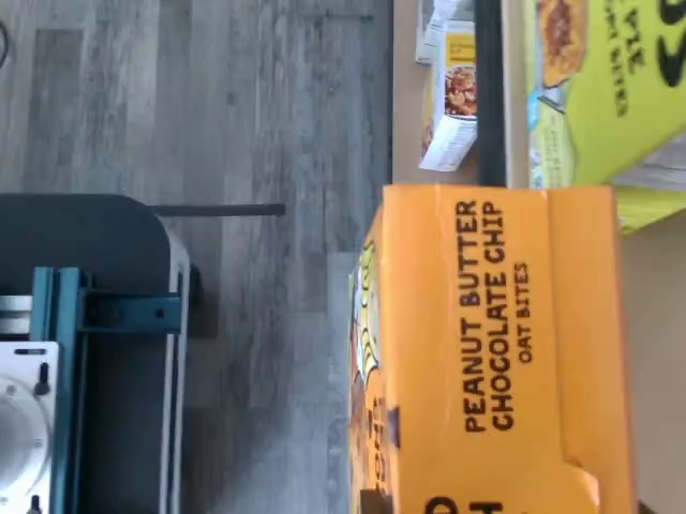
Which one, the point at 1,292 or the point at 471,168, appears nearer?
the point at 1,292

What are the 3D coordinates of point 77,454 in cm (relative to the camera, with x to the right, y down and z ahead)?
(-26.8, 18.1, 63.5)

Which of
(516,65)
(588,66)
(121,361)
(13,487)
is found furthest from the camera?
(121,361)

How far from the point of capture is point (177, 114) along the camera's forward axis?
1096 mm

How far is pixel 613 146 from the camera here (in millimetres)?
238

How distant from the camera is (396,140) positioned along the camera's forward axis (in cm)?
101.5

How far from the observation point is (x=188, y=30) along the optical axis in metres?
1.13

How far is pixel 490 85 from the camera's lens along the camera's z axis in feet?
1.21

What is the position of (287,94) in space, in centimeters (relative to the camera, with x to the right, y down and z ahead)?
(-11.0, -29.7, 110.5)

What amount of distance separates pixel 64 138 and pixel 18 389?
0.61 meters

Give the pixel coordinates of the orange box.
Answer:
(493, 353)

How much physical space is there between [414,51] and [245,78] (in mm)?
290

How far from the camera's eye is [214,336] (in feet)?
3.34

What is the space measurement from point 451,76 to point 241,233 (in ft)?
1.40

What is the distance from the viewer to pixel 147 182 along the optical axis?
107.0 cm

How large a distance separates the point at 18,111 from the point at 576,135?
3.516 ft

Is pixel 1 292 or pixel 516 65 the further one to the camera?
pixel 1 292

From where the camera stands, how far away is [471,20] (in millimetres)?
870
